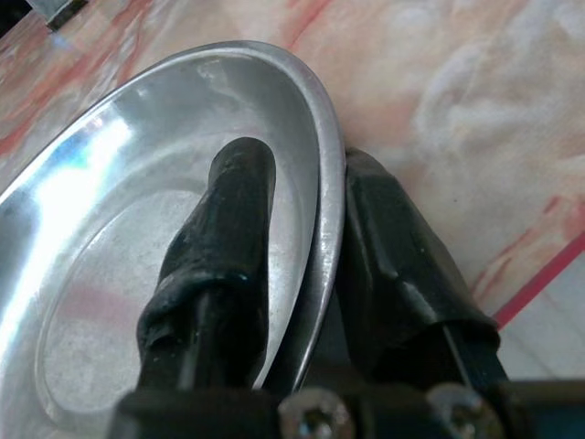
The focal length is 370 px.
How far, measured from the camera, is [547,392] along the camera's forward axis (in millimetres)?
53

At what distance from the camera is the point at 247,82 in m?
0.154

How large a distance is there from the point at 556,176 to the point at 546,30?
5.6cm

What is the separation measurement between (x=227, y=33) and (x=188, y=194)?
11.3 centimetres

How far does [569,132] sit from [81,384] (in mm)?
183

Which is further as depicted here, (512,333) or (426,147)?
(426,147)

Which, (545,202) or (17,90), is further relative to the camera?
(17,90)

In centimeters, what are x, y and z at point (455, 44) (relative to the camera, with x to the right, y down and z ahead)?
(6.0, -6.1, 13.2)

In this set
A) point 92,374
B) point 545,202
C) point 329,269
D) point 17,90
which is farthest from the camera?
point 17,90

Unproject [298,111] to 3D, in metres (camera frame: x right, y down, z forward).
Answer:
(0.003, -0.038, 0.134)

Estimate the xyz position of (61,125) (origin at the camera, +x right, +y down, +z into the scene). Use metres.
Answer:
(-0.175, -0.067, 0.279)

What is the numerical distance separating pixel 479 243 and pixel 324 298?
50mm

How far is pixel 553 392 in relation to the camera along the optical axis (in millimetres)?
53

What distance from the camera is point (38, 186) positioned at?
0.616 feet

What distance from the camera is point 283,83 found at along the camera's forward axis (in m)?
0.137

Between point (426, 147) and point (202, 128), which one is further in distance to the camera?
point (202, 128)

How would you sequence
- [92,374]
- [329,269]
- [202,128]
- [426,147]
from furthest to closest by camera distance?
[202,128] > [92,374] > [426,147] > [329,269]

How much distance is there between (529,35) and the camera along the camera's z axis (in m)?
0.118

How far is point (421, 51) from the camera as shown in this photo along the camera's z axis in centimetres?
13.8

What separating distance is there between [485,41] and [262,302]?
0.401ft

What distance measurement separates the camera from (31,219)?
0.188 m

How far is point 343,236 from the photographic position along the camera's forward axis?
0.078 metres
